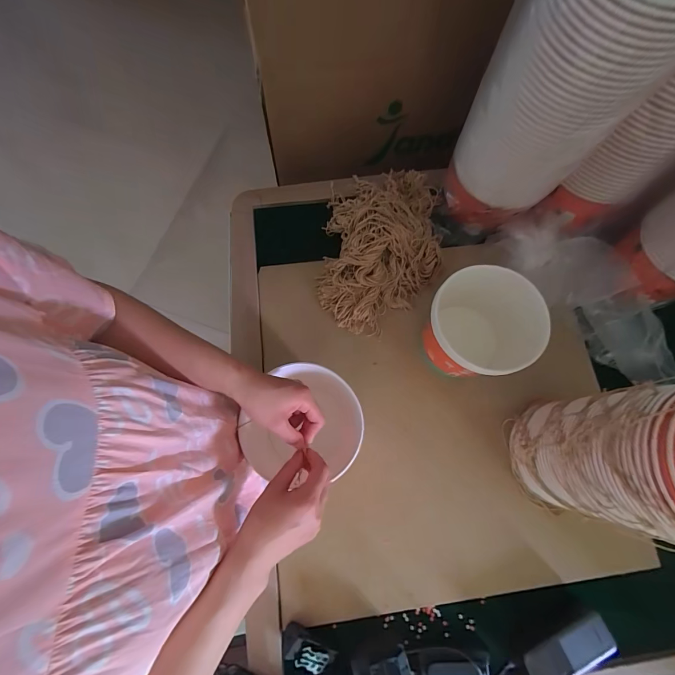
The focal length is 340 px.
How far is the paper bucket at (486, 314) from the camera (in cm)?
54.8
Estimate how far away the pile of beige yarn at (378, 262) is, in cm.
62.4
